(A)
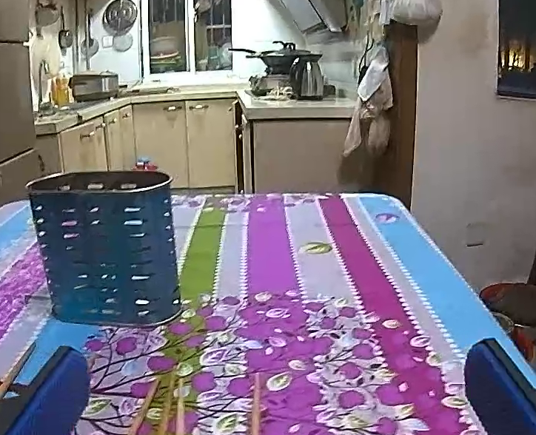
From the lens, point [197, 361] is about 0.38 meters away.
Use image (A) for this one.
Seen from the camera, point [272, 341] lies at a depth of 0.41 meters.
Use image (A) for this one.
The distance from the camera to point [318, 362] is 0.38 meters.
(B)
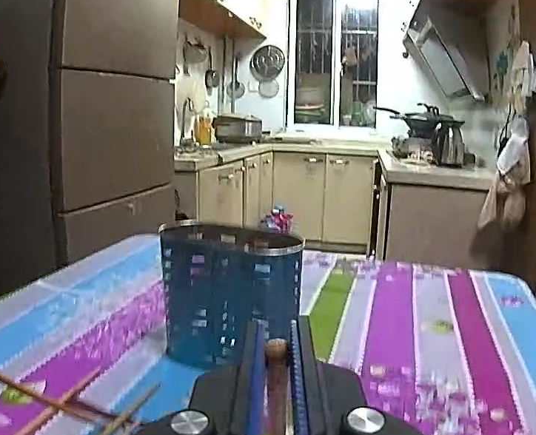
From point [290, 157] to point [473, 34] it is 1.62 meters.
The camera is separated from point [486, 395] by 0.40 meters.
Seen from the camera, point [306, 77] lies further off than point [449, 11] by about 1.56 meters.
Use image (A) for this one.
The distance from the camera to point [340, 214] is 0.74 meters.
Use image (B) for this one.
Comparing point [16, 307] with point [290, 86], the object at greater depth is point [290, 86].
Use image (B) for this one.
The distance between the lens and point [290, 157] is 3.33 meters.
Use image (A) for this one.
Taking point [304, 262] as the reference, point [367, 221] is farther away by 0.14 meters.
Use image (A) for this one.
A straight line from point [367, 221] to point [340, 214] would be 0.05 meters long.
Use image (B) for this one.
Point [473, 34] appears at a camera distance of 2.14 meters.
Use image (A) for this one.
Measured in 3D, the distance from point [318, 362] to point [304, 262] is 0.20 meters.
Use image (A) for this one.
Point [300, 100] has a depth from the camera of 2.16 meters.
